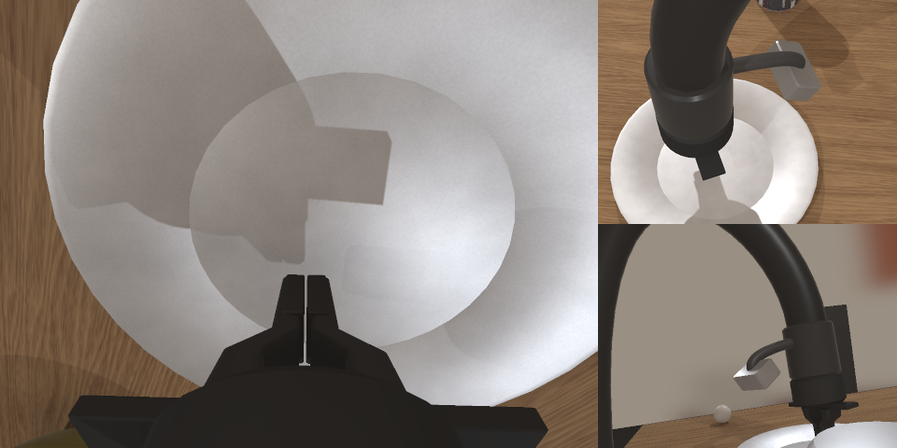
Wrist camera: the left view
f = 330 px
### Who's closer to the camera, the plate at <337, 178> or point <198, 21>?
Point <198, 21>

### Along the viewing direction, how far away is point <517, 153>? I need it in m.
About 0.112 m

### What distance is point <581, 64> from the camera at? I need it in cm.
About 9.1 cm

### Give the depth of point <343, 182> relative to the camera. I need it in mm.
About 125 mm

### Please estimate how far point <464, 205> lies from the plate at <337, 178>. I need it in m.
About 0.049 m

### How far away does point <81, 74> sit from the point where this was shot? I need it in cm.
About 10.2 cm

